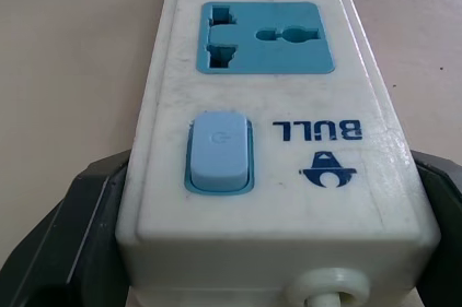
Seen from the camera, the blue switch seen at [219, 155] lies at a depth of 8.3 cm.
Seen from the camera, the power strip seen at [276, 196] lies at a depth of 8.0 cm.
